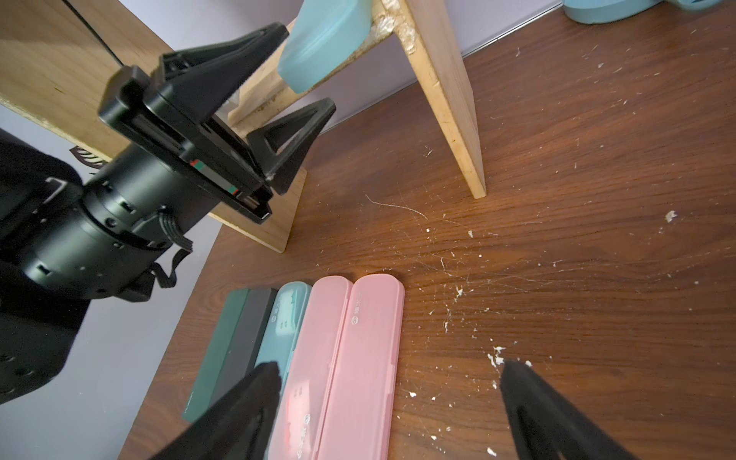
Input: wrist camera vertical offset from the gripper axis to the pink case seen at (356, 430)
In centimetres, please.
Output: 19.8 centimetres down
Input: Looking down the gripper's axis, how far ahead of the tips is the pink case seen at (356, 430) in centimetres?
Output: 8.7 centimetres
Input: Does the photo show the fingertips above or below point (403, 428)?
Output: above
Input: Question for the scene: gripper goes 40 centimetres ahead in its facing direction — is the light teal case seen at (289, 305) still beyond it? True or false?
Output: false
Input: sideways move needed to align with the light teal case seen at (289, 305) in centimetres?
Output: 14.6 centimetres to the left
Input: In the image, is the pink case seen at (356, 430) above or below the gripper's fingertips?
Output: below
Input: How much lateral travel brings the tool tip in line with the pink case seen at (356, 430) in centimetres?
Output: 2.6 centimetres to the left
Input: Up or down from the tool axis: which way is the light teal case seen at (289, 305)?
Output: down
